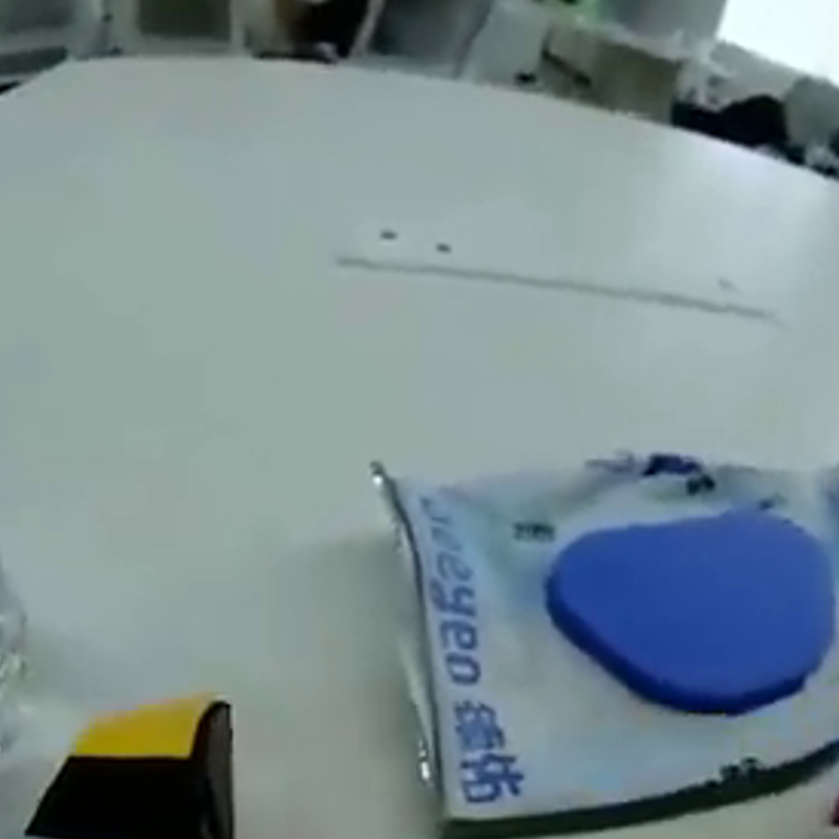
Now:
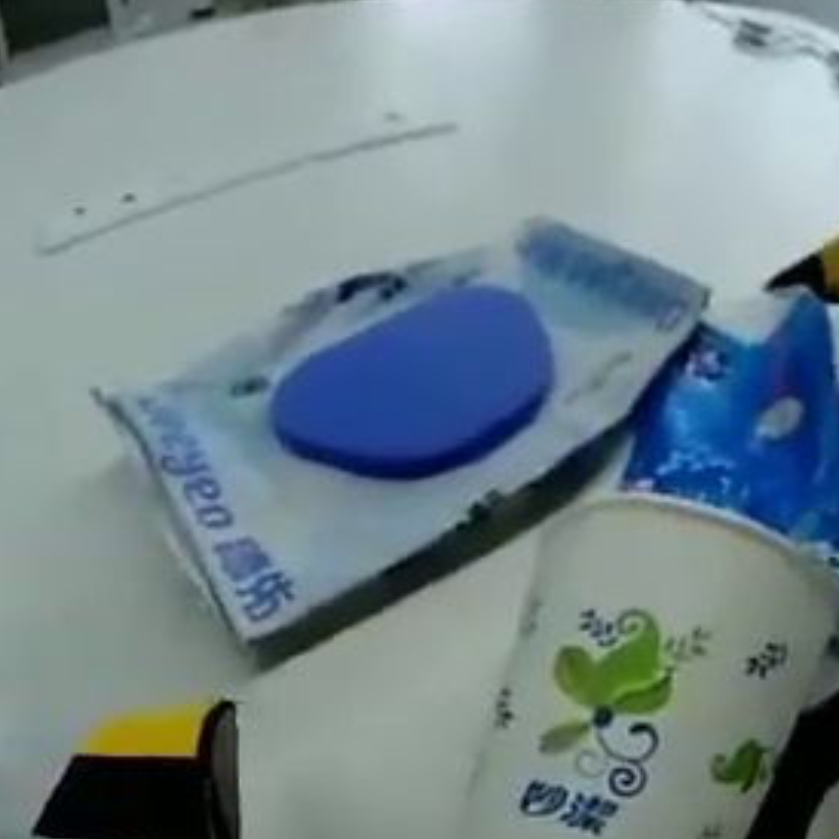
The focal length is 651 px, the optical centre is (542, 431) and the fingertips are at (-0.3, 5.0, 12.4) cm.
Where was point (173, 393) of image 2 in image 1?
[455, 504]
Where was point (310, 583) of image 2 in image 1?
[540, 785]
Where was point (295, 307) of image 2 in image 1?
[601, 463]
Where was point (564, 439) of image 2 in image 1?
[826, 727]
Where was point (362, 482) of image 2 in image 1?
[621, 692]
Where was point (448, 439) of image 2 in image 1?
[719, 683]
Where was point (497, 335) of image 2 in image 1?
[790, 583]
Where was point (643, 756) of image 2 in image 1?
out of view
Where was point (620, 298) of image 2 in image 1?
out of view
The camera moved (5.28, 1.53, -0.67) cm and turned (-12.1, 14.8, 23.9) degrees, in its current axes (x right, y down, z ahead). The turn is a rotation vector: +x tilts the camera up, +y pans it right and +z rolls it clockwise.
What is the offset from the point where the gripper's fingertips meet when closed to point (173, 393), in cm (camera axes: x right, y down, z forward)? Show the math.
Same point in image 1: (455, 504)
Lens distortion: too large to triangulate
Depth by eye ≈ 20.3 cm
Right of the camera ≈ -13.1 cm
Down from the camera ≈ -1.3 cm
From the fingertips = (right, down, depth) - fingertips = (-13.1, -1.3, 20.3) - (-0.3, 5.0, 12.4) = (-12.8, -6.3, 7.9) cm
Would closing now pinch that exact spot? no
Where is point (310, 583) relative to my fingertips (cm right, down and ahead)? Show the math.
Same point in image 1: (540, 785)
Lens distortion: too large to triangulate
Depth by eye ≈ 16.4 cm
Right of the camera ≈ -6.2 cm
Down from the camera ≈ 4.1 cm
From the fingertips = (right, down, depth) - fingertips = (-6.2, 4.1, 16.4) - (-0.3, 5.0, 12.4) = (-5.9, -0.9, 4.0) cm
Would closing now pinch that exact spot? no
